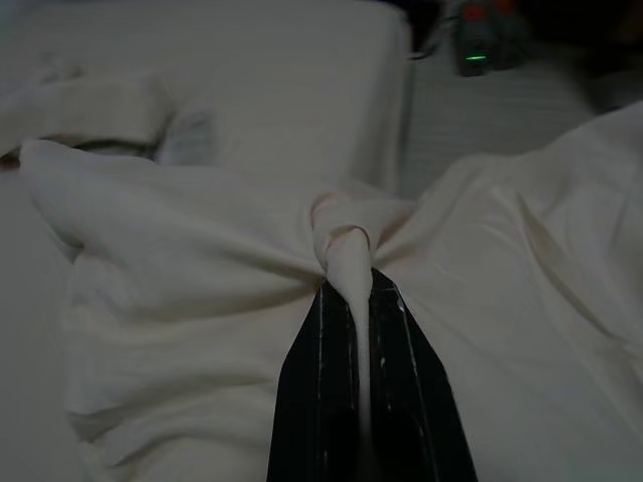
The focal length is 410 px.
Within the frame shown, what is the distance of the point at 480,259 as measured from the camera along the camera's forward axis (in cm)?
13.6

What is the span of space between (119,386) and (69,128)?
21.81 inches

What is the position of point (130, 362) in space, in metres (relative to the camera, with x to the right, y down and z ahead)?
(-0.057, 0.036, 0.122)

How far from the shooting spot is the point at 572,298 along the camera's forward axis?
0.132 m

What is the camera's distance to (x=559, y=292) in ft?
0.432

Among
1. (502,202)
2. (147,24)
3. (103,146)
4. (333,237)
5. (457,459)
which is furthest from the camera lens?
(147,24)

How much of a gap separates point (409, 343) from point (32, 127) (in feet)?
2.130

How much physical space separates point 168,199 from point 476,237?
0.105m

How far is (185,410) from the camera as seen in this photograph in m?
0.115

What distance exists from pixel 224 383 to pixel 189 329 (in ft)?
0.072

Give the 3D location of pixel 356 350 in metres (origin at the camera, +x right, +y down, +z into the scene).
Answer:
(0.006, 0.021, 0.077)

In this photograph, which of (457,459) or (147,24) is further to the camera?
(147,24)

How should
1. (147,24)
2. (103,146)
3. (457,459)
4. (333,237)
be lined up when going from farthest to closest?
(147,24) > (103,146) > (333,237) > (457,459)

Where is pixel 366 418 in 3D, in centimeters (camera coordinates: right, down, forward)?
(0.8, 3.1, 7.2)

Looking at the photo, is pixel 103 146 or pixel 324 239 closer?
pixel 324 239

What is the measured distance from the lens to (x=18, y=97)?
0.552 m

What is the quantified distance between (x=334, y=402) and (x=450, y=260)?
3.19 inches

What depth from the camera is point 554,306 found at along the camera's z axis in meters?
0.126

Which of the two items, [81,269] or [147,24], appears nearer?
[81,269]

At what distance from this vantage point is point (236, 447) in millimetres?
104

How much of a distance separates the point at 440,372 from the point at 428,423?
0.011 metres

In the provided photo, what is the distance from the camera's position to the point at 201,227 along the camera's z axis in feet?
0.400

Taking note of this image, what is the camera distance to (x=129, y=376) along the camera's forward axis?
119mm
